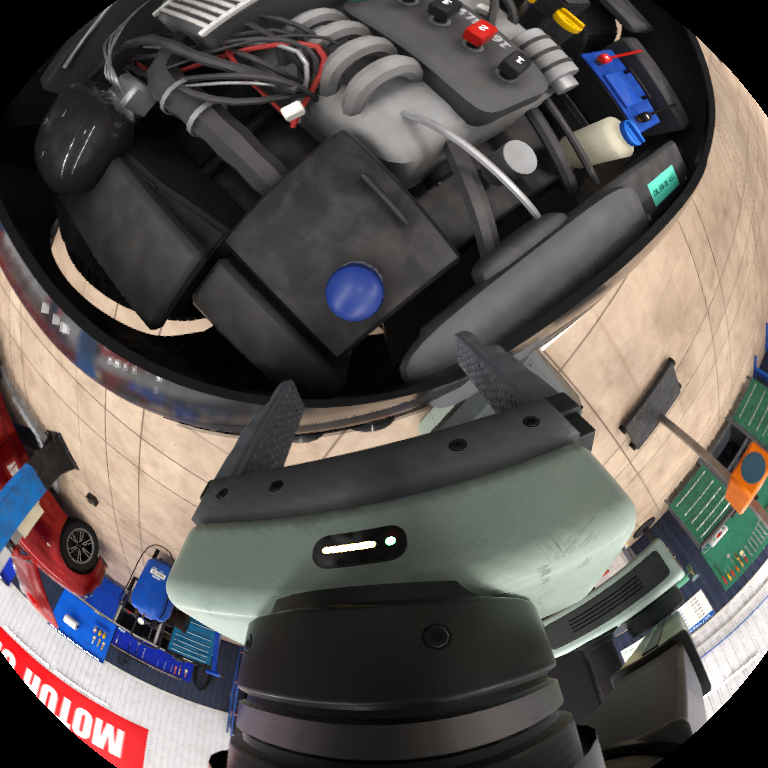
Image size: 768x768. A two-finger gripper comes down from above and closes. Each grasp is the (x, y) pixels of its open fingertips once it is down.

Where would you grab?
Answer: [[323, 277], [386, 304]]

